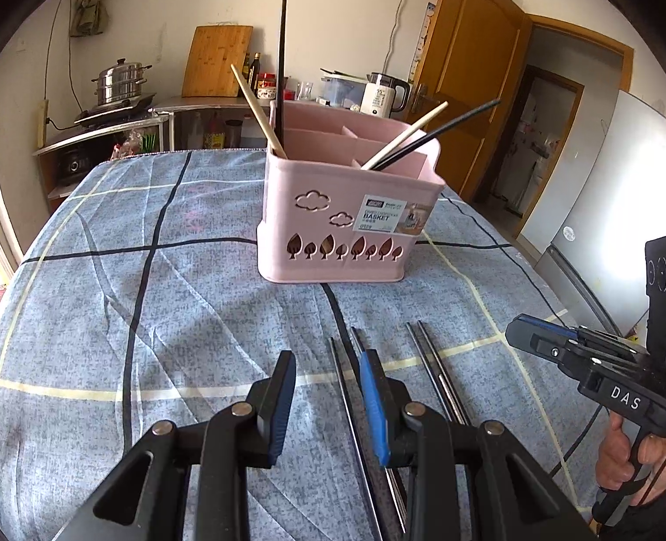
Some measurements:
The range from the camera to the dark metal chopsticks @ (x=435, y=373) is 7.6 in.
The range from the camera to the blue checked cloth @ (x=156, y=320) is 6.6 in.
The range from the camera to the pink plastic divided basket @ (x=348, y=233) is 8.7 in.
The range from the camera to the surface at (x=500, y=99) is 48.9 in.
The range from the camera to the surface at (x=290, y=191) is 7.2 in.
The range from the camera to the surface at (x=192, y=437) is 2.5 in.
